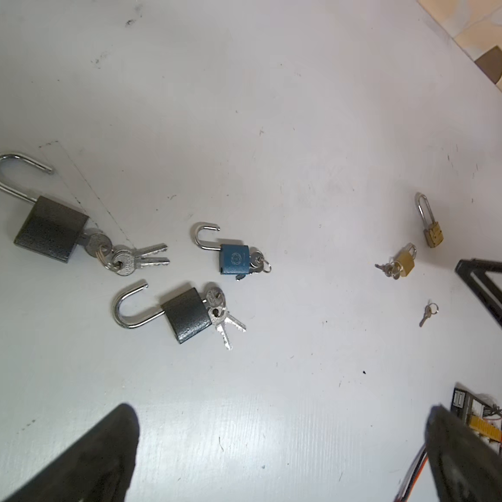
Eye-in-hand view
Sorting detections by x ascending, would the long-shackled brass padlock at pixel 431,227 come before or after an object sitting exactly at the image centre?
after
Suppose two copies of the long-shackled brass padlock slid sideways at the same speed in opposite directions. Which way, left or right, is the one that exits the photo first going?
right
Would it be wrong to deny that the silver key at pixel 216,300 is to the right of the small key at pixel 431,308, from the camera's perspective?
no
Should someone behind the camera, looking the same way, grab the small key at pixel 431,308 with their right or left hand to avoid reaching across their body?
right
